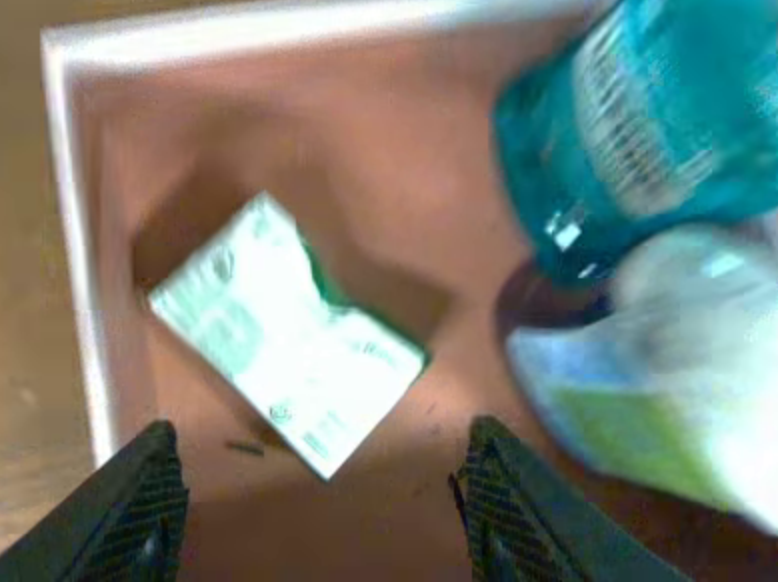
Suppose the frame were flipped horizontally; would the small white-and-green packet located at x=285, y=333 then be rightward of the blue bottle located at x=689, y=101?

yes

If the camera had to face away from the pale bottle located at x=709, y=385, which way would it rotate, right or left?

left

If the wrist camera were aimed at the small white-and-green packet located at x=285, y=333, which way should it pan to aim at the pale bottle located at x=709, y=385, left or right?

right

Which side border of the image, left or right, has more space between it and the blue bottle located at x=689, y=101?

left

